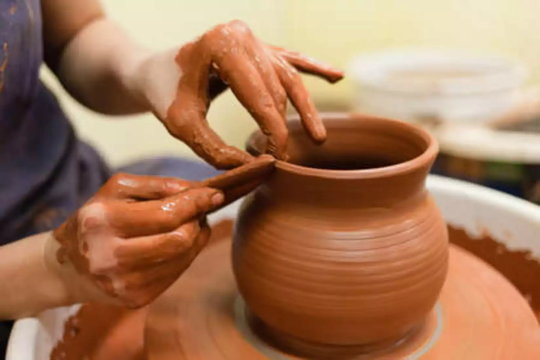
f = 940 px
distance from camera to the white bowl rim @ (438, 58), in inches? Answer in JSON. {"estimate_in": 60.2}
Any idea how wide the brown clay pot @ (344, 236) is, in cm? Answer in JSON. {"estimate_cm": 17.3}
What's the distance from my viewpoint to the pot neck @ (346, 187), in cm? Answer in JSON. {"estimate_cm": 66.6}
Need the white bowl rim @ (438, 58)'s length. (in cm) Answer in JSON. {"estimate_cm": 26.6}
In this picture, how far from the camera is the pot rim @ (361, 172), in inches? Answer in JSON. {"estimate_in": 26.1}
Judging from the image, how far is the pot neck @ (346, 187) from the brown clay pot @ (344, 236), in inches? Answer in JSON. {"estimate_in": 1.4}
